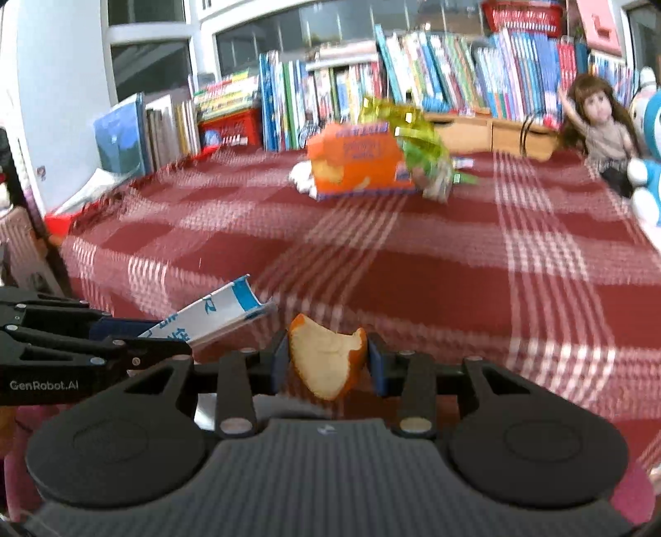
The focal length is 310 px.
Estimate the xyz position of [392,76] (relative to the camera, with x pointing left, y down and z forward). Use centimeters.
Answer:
(-15.7, -46.5, 64.7)

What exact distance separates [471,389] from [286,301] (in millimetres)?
178

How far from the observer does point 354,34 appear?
31.86 inches

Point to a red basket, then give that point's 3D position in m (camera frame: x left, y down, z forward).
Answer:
[231, 123], at (0.281, -0.412, 0.800)

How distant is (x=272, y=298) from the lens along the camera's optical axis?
23.8 centimetres

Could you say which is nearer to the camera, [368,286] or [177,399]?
[177,399]

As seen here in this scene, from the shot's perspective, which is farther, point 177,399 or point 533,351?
point 533,351

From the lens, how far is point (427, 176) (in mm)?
361

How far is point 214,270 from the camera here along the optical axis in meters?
0.285

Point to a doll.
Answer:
[599,119]

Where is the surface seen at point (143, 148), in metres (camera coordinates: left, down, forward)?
(0.458, -0.288, 0.625)

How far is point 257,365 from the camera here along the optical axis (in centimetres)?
9.1

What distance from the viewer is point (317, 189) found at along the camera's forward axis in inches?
15.79

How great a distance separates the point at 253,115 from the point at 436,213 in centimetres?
65.6

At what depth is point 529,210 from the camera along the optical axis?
318 millimetres

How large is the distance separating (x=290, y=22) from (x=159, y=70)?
0.501 meters

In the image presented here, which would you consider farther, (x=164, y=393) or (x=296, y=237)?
(x=296, y=237)

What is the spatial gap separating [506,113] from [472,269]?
0.549 meters

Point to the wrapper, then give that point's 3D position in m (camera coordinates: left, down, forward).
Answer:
[215,316], at (0.082, 0.037, 0.212)

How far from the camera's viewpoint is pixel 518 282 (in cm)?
21.2
